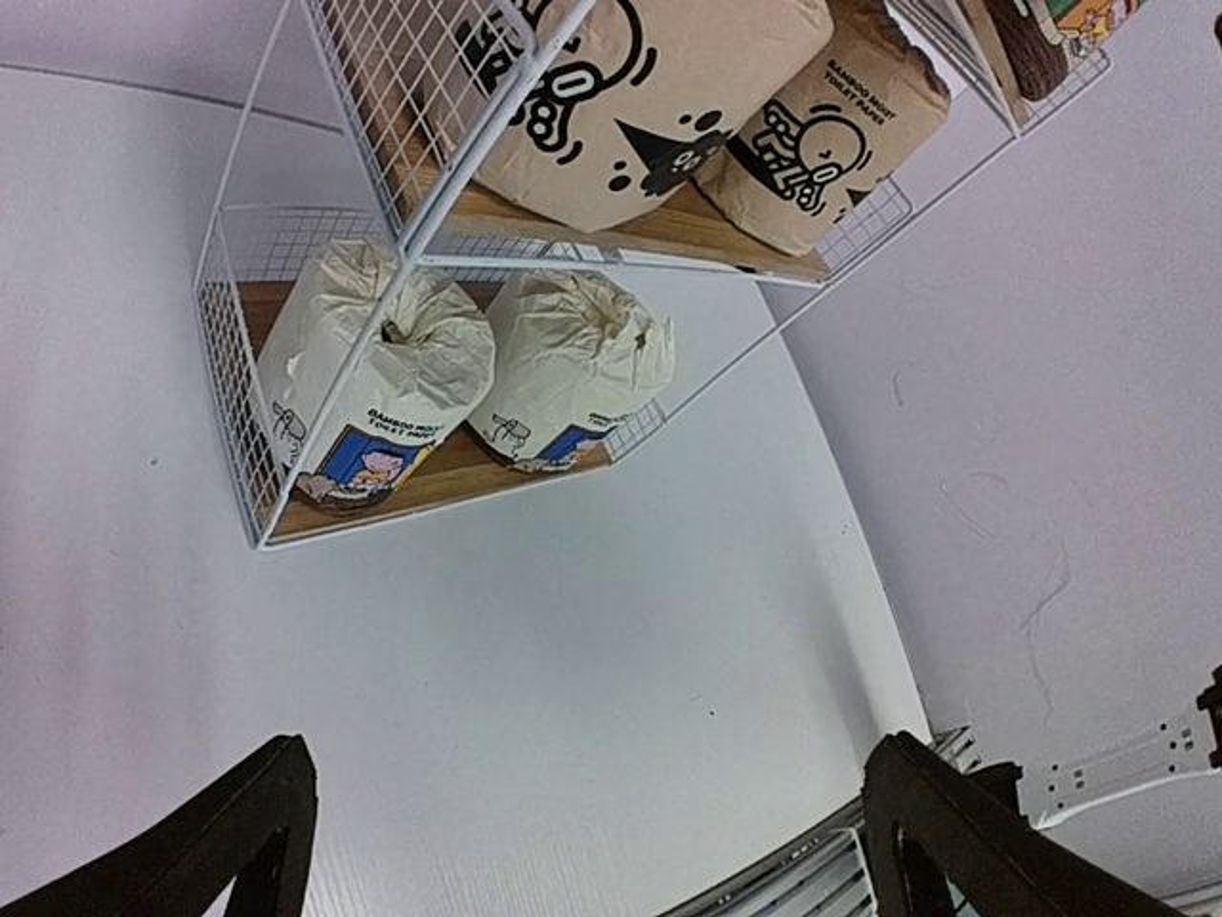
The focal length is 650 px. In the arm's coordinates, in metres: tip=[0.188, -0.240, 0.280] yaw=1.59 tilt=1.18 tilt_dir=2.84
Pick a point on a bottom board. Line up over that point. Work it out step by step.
Bottom board: pixel (461, 472)
Spot straight below the gripper: (258, 801)
Gap right in the image ≈ 0.088 m
Gap up in the image ≈ 0.233 m
Image right, in the arm's axes = (cos(yaw), sin(yaw)) = (cos(1.59), sin(1.59)) = (-0.019, 1.000)
Image up, in the arm's axes = (-sin(yaw), cos(yaw)) = (-1.000, -0.019)
Move = gap right × image right + gap up × image up = 0.088 × (-0.019, 1.000) + 0.233 × (-1.000, -0.019) = (-0.235, 0.084) m
Target = tip + move = (0.188, -0.240) + (-0.235, 0.084) = (-0.047, -0.156) m
Distance to move = √((-0.235)² + 0.084²) = 0.250 m
Lined up before moving (within 0.02 m)? 0.250 ≥ 0.02, so no
